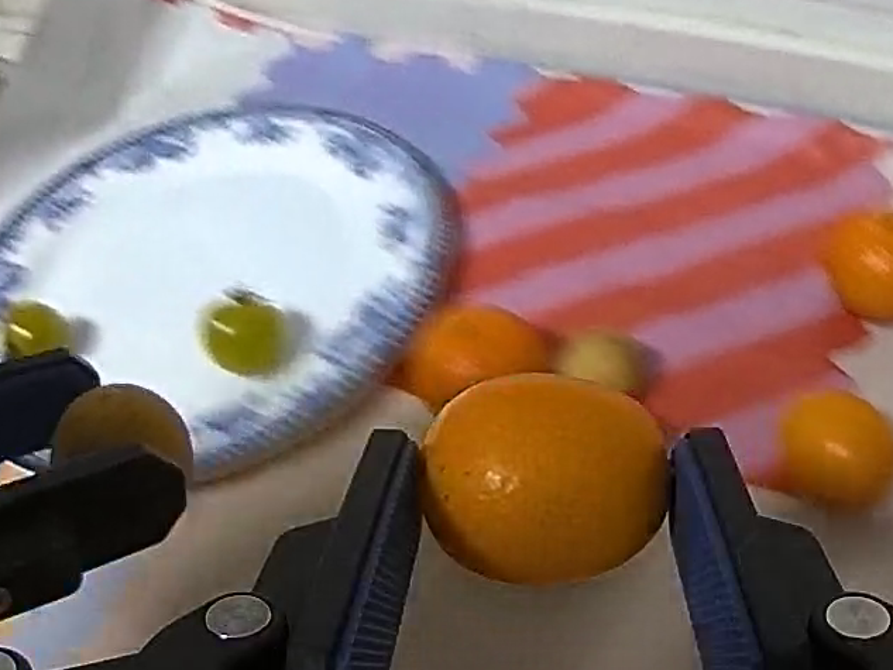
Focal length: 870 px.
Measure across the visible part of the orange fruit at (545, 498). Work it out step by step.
Physical size ≈ 3.0 cm
Opposite edges: (545, 374), (545, 584)
Size in pixels = 584 - 374 = 210 px
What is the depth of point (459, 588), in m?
0.230
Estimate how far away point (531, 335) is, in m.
0.267
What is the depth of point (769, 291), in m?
0.312
